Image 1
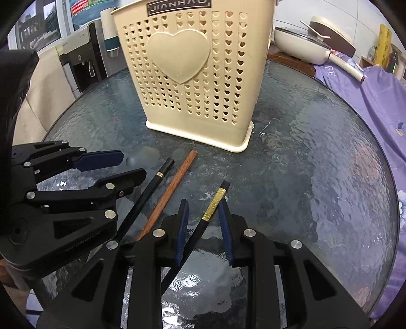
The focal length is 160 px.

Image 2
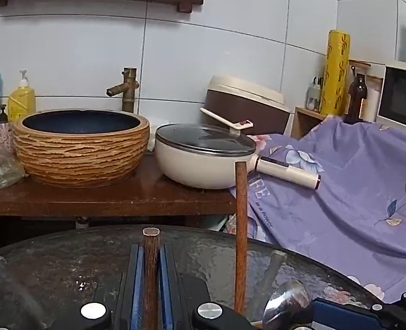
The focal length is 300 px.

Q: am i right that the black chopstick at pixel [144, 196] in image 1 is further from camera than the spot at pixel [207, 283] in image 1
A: Yep.
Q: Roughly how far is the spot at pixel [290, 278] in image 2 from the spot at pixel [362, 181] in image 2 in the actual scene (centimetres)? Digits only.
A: 52.9
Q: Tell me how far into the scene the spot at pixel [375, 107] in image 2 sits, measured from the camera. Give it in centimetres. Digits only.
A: 100.2
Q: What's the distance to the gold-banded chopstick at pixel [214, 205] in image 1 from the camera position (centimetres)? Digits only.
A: 13.2
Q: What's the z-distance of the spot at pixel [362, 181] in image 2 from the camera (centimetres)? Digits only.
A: 86.8
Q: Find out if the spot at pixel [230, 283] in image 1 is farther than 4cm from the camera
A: Yep.
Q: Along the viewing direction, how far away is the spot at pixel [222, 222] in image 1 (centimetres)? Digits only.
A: 10.1
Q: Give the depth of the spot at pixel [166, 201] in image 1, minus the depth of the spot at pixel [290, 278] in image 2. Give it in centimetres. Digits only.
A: -36.8
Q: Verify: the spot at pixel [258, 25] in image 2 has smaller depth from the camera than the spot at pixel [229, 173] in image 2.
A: Nope.
